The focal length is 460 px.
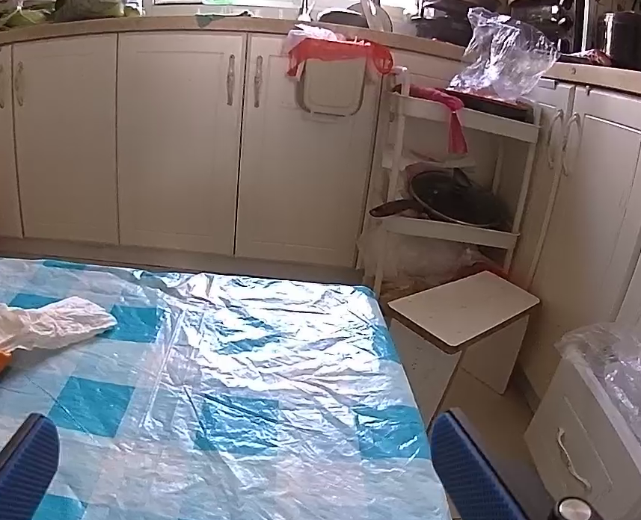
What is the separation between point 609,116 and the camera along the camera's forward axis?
73.5 cm

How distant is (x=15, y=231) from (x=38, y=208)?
0.138 meters

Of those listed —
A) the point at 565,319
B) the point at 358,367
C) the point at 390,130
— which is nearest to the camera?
the point at 358,367

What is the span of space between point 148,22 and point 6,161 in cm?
64.6

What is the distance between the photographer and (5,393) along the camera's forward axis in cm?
27.4

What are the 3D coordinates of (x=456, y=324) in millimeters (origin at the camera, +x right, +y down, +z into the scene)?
(252, 114, 815)

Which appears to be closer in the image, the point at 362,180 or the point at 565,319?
the point at 565,319

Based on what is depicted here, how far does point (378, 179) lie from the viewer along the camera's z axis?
49.79 inches

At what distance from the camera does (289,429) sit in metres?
0.301

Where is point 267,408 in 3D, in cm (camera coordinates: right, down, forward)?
(-3.7, 10.7, 31.8)

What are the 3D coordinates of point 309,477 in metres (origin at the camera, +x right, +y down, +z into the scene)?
(-0.004, 0.134, 0.263)

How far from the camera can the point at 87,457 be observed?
9.59 inches

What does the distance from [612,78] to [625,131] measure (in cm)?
11.2

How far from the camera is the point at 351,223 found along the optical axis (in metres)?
1.331

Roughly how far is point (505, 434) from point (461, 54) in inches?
37.59

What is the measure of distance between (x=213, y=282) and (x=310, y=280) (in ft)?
2.959

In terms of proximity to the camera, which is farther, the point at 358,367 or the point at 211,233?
the point at 211,233

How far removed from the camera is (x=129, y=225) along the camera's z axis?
132.0cm

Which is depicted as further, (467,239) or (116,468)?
(467,239)

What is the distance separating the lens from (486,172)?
1.245 metres

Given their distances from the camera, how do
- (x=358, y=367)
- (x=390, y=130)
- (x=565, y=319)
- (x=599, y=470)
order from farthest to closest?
(x=390, y=130)
(x=565, y=319)
(x=599, y=470)
(x=358, y=367)

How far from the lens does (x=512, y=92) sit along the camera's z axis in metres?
0.964

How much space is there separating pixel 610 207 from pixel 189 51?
42.28 inches
